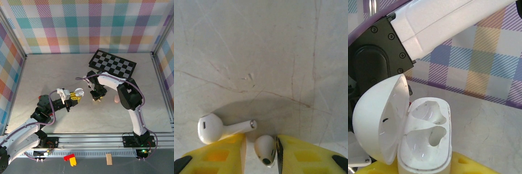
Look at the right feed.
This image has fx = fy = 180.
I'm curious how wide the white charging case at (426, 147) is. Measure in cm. Roughly 4.2 centimeters.
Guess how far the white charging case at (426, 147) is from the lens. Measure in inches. Roughly 2.7 inches.
